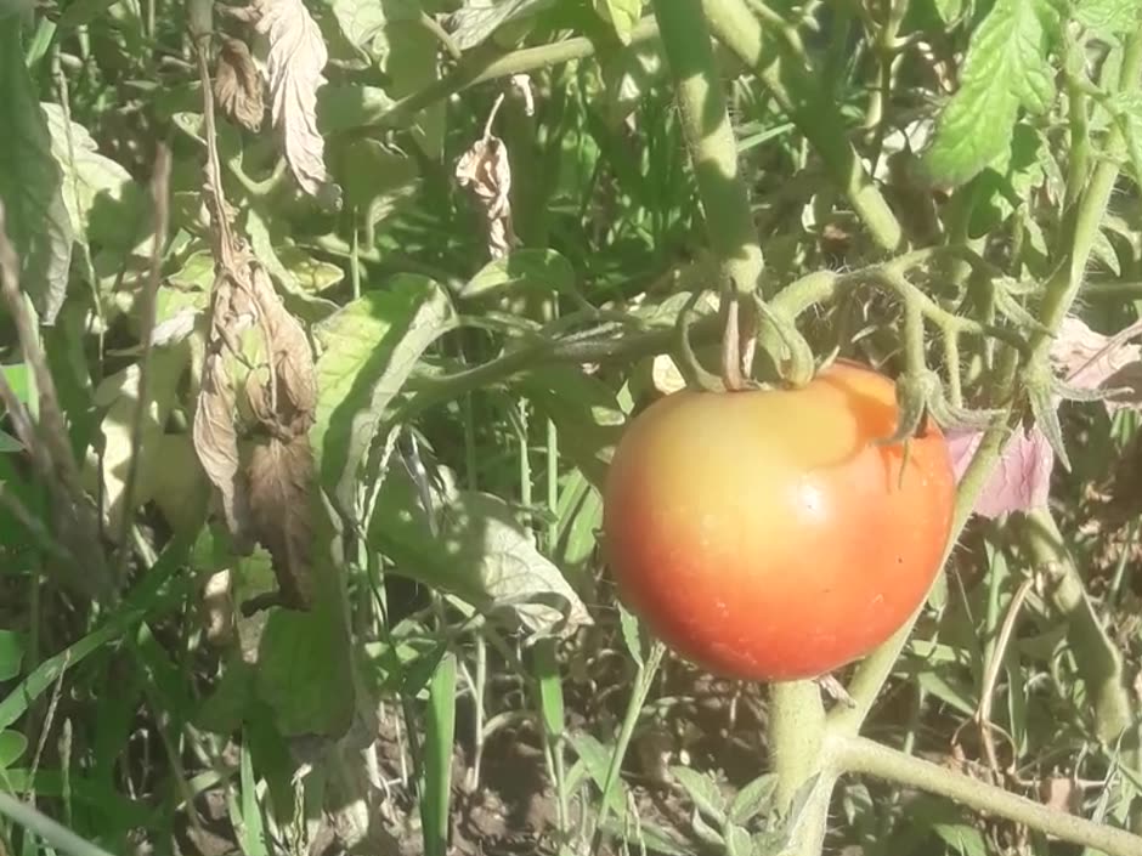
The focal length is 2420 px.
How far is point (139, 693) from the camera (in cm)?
59.3
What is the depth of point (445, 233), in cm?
67.2
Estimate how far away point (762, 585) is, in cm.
45.6
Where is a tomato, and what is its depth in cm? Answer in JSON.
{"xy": [778, 523], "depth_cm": 45.3}
